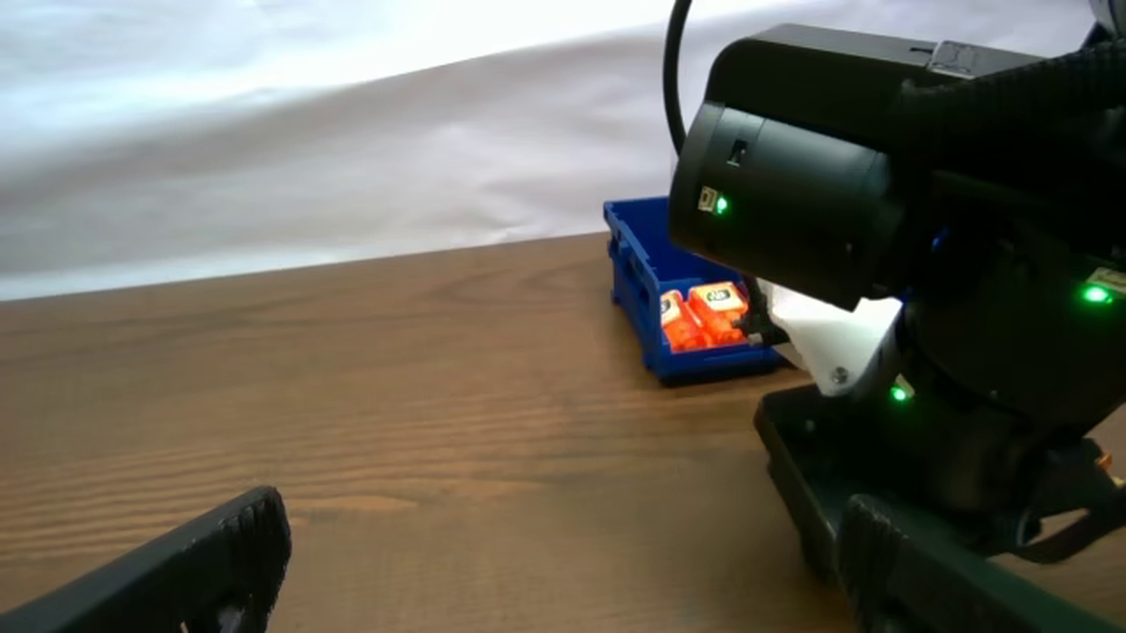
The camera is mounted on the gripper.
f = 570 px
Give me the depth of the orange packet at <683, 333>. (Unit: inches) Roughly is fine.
16 inches
